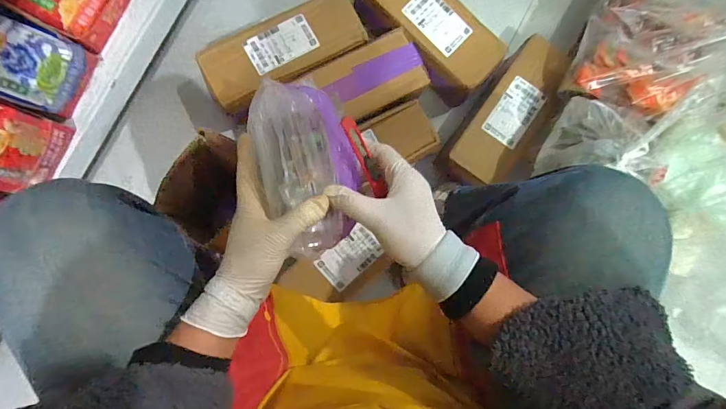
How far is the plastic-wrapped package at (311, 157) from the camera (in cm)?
37.7
